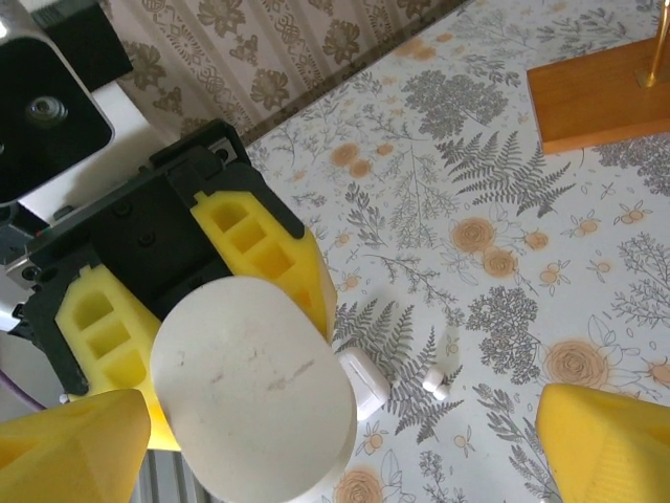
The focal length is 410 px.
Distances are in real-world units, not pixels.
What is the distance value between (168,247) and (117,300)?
0.039 metres

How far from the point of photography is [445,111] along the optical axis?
510 mm

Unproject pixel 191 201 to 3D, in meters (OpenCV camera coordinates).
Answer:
(-0.049, -0.017, 0.137)

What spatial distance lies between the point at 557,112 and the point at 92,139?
441mm

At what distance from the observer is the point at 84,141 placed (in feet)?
0.365

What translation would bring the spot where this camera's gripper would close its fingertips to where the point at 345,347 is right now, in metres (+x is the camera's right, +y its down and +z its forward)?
(0.006, 0.056, 0.297)

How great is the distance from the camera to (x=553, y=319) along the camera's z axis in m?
0.331

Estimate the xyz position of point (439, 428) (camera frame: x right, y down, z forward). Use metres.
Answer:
(0.080, 0.139, 0.321)

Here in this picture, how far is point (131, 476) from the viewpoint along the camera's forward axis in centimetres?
8.7

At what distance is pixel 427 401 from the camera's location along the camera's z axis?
0.335 metres

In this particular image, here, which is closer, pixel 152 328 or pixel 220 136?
pixel 152 328

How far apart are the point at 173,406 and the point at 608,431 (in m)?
0.089

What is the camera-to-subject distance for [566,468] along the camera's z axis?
84 mm

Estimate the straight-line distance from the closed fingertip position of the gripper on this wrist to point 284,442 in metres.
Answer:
0.015

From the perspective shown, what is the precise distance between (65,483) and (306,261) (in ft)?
0.254

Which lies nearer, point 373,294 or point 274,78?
point 373,294

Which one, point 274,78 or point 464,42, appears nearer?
point 464,42

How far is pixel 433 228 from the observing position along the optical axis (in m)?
0.424

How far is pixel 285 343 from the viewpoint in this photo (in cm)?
9.8

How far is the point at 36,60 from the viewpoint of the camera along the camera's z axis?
0.095 metres

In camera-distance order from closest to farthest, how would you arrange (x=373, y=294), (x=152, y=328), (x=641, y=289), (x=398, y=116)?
(x=152, y=328) → (x=641, y=289) → (x=373, y=294) → (x=398, y=116)

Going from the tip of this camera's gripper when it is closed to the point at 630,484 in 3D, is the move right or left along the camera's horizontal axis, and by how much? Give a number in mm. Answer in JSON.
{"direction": "right", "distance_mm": 47}

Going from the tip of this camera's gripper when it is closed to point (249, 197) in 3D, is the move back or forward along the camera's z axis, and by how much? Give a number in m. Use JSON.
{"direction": "forward", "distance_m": 0.045}

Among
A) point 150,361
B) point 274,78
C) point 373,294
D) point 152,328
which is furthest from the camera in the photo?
point 274,78

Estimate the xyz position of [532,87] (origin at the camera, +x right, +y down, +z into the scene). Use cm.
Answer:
(21.7, -18.3, 45.3)

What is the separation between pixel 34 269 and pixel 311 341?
11.0 cm

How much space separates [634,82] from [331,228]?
0.344m
